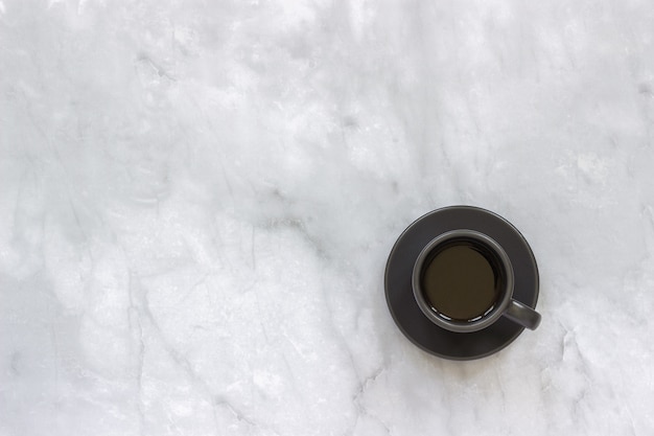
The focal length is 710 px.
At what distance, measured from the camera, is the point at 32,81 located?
945 millimetres

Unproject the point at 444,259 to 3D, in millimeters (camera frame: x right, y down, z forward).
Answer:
(141, 50, 853)

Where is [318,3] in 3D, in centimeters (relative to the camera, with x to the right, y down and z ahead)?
(-1, -28, 92)

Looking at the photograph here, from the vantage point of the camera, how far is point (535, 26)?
914 mm

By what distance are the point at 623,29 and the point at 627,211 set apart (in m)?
0.23

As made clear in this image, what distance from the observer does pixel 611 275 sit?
91cm

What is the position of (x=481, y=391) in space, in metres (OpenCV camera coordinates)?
(0.20, 0.22, 0.91)

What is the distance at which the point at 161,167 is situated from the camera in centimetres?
93

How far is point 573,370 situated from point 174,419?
0.52 m

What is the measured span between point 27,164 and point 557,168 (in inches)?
27.4

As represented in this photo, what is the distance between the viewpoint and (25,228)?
0.95 meters

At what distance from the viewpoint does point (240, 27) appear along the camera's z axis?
36.4 inches

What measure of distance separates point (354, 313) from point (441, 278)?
0.13 meters

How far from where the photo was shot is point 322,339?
92 cm

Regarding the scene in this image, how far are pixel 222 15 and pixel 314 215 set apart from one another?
11.3 inches

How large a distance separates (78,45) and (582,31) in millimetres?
656

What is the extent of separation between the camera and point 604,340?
91cm

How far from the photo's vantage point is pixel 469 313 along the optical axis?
0.85 m
